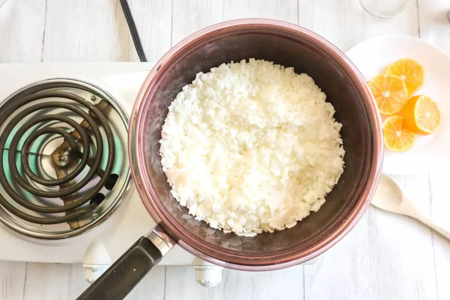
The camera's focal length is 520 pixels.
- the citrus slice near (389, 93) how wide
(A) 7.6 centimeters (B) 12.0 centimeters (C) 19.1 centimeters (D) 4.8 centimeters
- (D)
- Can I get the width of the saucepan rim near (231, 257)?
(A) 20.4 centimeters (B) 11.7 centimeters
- (A)
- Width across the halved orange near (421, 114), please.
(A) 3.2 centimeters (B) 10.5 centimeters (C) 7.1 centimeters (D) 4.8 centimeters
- (D)
